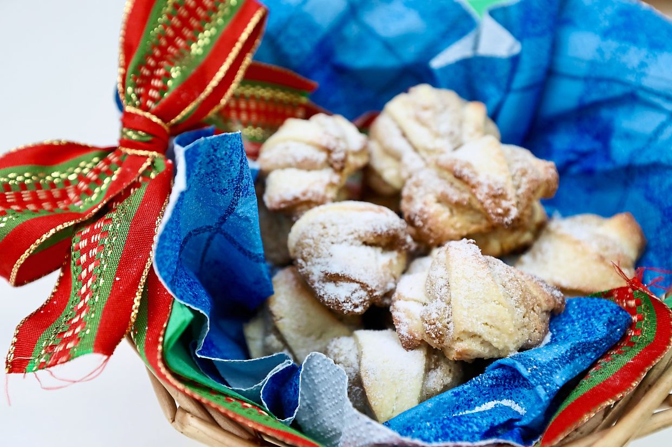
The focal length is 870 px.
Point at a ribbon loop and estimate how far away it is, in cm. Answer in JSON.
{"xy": [143, 131], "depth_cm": 34.2}
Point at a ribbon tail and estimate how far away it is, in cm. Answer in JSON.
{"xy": [97, 281], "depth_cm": 31.0}
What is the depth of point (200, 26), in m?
0.367
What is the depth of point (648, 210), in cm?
38.1
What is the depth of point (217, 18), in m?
0.368
